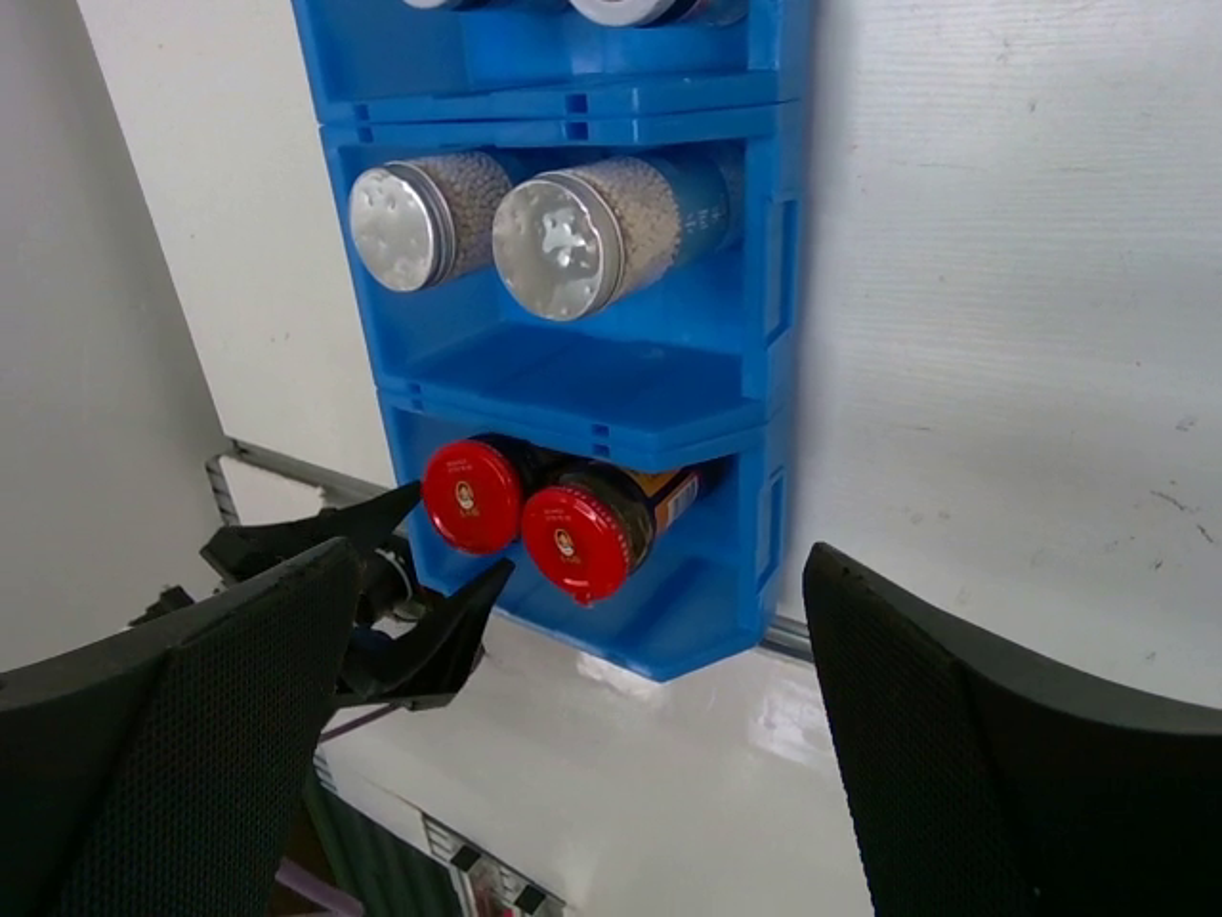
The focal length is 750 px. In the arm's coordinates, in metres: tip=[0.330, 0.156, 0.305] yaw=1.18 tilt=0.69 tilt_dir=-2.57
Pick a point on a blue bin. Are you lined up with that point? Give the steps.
Blue bin: pixel (388, 62)
Spot straight below the gripper: (939, 263)
Gap right in the picture ≈ -0.290 m
Gap up in the picture ≈ 0.083 m
Picture right, in the arm's axes = (cos(yaw), sin(yaw)) = (cos(1.18), sin(1.18)) = (0.381, 0.925)
Picture up, in the arm's axes = (-sin(yaw), cos(yaw)) = (-0.925, 0.381)
Move = gap right × picture right + gap up × picture up = -0.290 × (0.381, 0.925) + 0.083 × (-0.925, 0.381) = (-0.187, -0.237) m
Target = tip + move = (0.330, 0.156) + (-0.187, -0.237) = (0.143, -0.081) m
Length of the move = √((-0.187)² + (-0.237)²) = 0.302 m
Lined up (within 0.02 m)? 0.302 ≥ 0.02, so no
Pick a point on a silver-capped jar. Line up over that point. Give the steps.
Silver-capped jar: pixel (587, 234)
Spot straight below the gripper: (939, 263)
Gap right in the picture ≈ -0.099 m
Gap up in the picture ≈ 0.026 m
Picture right, in the arm's axes = (cos(yaw), sin(yaw)) = (cos(1.18), sin(1.18)) = (0.381, 0.925)
Picture up, in the arm's axes = (-sin(yaw), cos(yaw)) = (-0.925, 0.381)
Move = gap right × picture right + gap up × picture up = -0.099 × (0.381, 0.925) + 0.026 × (-0.925, 0.381) = (-0.062, -0.082) m
Target = tip + move = (0.330, 0.156) + (-0.062, -0.082) = (0.268, 0.074) m
Length of the move = √((-0.062)² + (-0.082)²) = 0.103 m
Lined up before the move (within 0.02 m)? 0.103 ≥ 0.02, so no
